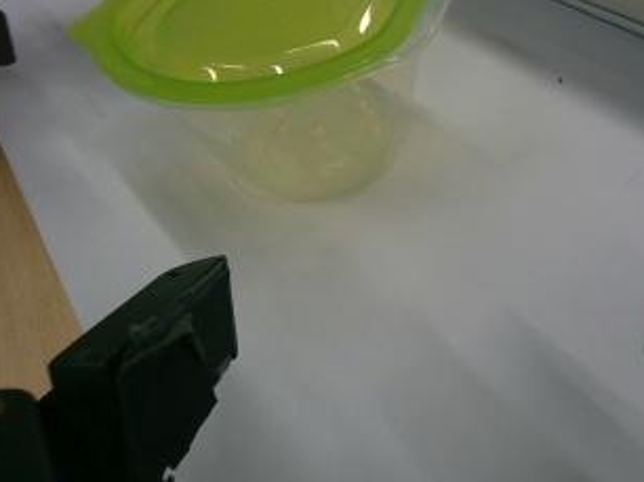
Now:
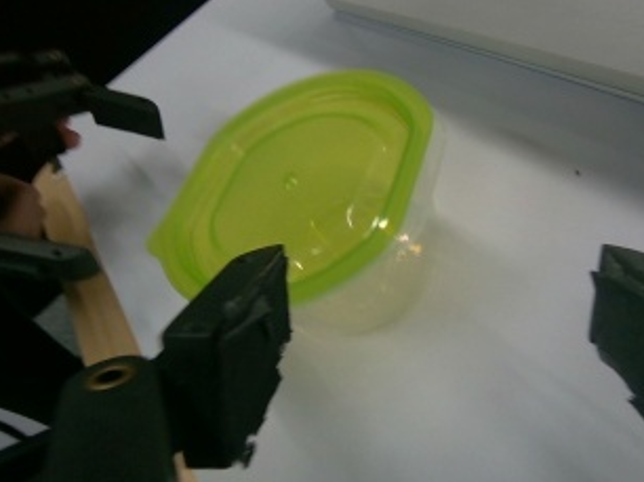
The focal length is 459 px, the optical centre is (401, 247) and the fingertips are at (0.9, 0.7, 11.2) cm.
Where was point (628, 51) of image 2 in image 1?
out of view
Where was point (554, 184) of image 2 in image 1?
[536, 87]
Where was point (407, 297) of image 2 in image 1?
[365, 174]
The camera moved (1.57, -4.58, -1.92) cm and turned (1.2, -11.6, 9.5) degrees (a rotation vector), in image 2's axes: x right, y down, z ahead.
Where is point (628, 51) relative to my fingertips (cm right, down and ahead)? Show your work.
Match in image 1: out of view, so can't triangulate
Depth ≈ 19.3 cm
Right of the camera = (x - centre x) × depth / focal length = (628 - 401) × 19.3 / 459 = 9.5 cm
Down from the camera = (y - centre y) × depth / focal length = (51 - 247) × 19.3 / 459 = -8.2 cm
Offset = (right, down, depth) - fingertips = (9.5, -8.2, 19.3) - (0.9, 0.7, 11.2) = (8.6, -8.9, 8.1) cm
Between the fingers? no
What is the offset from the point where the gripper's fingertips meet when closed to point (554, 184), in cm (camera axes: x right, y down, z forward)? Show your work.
Match in image 1: (536, 87)
Lens distortion: small
With the camera's turn undone = (536, 87) rotated by (-1.2, 11.6, -9.5) degrees = (612, 56)
Parallax in y = 56 - 184 = -128 px
Pixels from centre = 56 - 247 = -191 px
Depth = (focal length × move down - pixels from centre × move ahead) / parallax = (459 × (-4.58) - (-191) × (-1.92)) / (-128) = (-2102.22 - 366.72) / (-128) = -2468.94 / (-128) = 19.3 cm
Right of the camera = (x - centre x) × depth / focal length = (554 - 401) × 19.3 / 459 = 6.4 cm
Down from the camera = (y - centre y) × depth / focal length = (184 - 247) × 19.3 / 459 = -2.6 cm
Offset = (right, down, depth) - fingertips = (6.4, -2.6, 19.3) - (0.9, 0.7, 11.2) = (5.5, -3.3, 8.1) cm
Between the fingers? no
